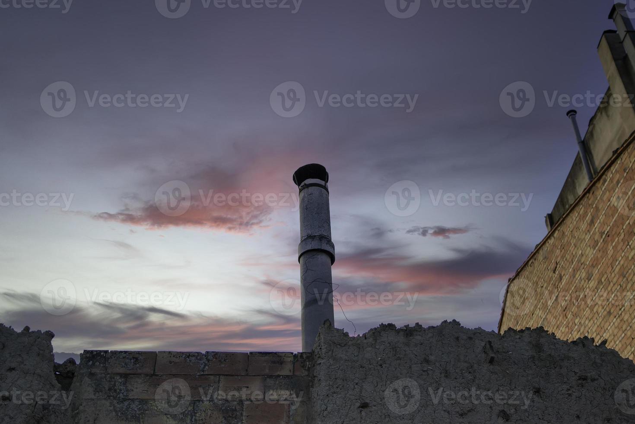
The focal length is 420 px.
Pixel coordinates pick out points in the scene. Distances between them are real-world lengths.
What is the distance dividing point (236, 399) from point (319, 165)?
5.45 metres

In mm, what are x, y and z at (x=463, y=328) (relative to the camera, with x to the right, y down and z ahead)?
(1473, 1169, 4234)

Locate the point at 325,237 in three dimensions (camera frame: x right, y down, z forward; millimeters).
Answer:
(158, 482, 7879)

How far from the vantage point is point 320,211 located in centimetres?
810

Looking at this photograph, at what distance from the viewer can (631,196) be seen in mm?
5746

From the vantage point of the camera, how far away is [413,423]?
3.67 m

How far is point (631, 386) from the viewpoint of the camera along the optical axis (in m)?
4.06

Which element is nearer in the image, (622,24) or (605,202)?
(605,202)

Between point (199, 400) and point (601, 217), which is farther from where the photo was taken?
point (601, 217)

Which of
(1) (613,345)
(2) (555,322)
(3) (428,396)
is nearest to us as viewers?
(3) (428,396)

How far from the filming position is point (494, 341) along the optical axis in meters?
4.19

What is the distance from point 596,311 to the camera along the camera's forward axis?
6746 millimetres

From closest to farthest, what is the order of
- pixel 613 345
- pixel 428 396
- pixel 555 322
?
1. pixel 428 396
2. pixel 613 345
3. pixel 555 322

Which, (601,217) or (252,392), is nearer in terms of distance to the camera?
(252,392)

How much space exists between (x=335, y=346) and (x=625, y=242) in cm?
469

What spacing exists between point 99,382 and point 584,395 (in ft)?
14.9

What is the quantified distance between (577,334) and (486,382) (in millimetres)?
4596

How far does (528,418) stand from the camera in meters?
3.80

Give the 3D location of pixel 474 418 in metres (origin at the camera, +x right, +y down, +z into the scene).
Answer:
(1.39, 1.83, 3.74)

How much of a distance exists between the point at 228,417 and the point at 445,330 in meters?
2.22

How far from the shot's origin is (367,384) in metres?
3.84

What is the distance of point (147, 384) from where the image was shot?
154 inches

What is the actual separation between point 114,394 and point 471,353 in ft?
11.1
